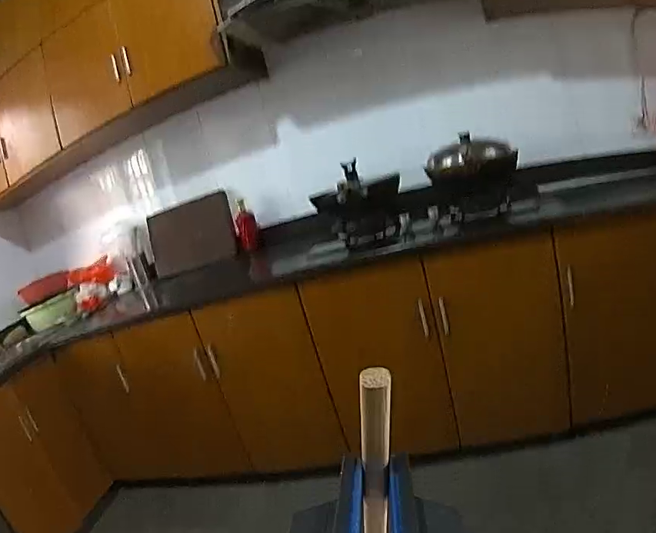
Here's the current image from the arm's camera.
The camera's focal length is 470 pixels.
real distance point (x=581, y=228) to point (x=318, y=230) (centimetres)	103.4
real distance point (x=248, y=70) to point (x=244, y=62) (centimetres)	4.2
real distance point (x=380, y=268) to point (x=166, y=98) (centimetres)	105.7
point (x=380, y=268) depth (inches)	53.1
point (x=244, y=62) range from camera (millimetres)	1634
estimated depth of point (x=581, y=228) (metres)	1.186
